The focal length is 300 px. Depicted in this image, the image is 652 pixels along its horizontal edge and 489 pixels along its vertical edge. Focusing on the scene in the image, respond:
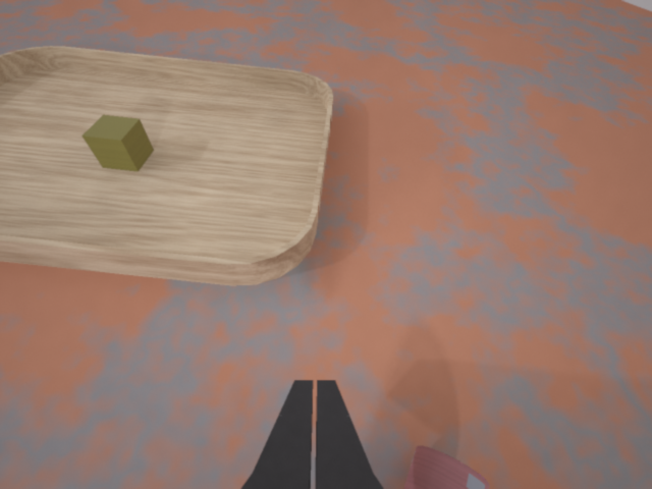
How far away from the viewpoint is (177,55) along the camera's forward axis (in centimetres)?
26.9

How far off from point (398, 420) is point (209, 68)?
258 mm

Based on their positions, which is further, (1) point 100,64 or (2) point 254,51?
(2) point 254,51

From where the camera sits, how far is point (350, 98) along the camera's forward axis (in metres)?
0.243

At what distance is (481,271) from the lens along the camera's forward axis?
0.148 metres

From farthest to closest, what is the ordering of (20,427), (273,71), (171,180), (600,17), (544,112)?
(600,17), (544,112), (273,71), (171,180), (20,427)

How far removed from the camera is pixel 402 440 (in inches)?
4.07

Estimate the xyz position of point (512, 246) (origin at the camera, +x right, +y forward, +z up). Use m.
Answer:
(0.099, 0.159, -0.001)

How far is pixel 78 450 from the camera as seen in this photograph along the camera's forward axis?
3.79 inches

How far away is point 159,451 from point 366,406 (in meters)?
0.070

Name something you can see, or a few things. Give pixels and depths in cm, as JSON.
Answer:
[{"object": "tray", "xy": [194, 176], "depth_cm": 17.2}, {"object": "cube", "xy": [119, 143], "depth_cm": 15.6}]

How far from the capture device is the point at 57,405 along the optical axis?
0.103 m

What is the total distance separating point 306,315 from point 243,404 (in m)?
0.040

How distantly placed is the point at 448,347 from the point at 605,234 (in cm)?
12.4

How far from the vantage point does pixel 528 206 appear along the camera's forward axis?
0.179m

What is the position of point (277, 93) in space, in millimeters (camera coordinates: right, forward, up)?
(-38, 234, 117)

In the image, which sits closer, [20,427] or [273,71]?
[20,427]

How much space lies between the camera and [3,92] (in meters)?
0.211
